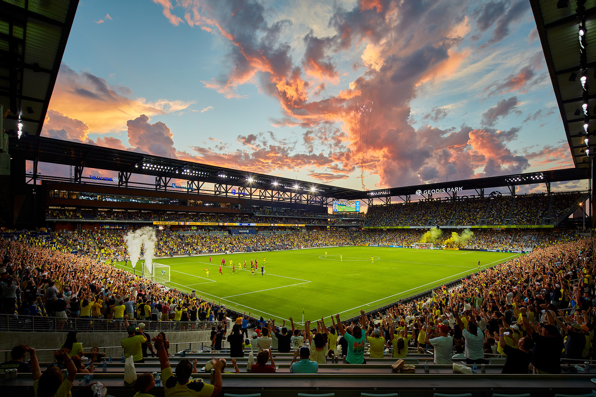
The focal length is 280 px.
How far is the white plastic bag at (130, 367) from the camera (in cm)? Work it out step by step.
Endpoints: (130, 355), (130, 383)
Real size ~ 39.3 cm
Apparent size = 383 - 355 = 28 px
Distance = focal length * real size / apparent size = 280 * 39.3 / 28 = 393.0 cm
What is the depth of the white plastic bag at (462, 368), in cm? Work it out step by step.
Endpoints: (452, 367), (472, 370)
Real size ~ 31.0 cm
Apparent size = sqrt((472 - 452)**2 + (370 - 367)**2) = 20 px
Distance = focal length * real size / apparent size = 280 * 31.0 / 20 = 434.0 cm
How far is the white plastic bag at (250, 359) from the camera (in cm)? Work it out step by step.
Endpoints: (252, 350), (249, 371)
Real size ~ 34.3 cm
Apparent size = sqrt((252 - 249)**2 + (371 - 350)**2) = 21 px
Distance = focal length * real size / apparent size = 280 * 34.3 / 21 = 457.3 cm
